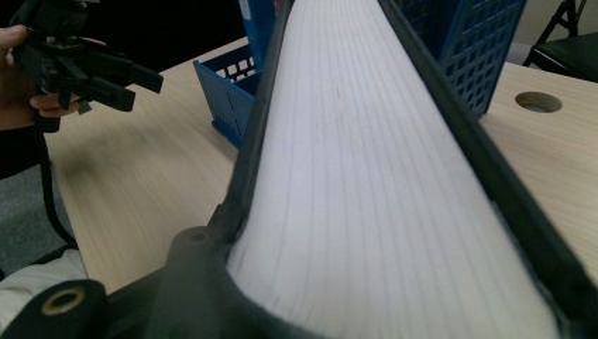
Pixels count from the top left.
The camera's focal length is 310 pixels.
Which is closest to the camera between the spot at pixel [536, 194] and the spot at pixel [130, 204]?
spot at pixel [536, 194]
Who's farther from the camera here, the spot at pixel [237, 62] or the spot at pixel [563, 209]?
spot at pixel [237, 62]
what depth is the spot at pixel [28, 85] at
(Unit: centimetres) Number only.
33.9
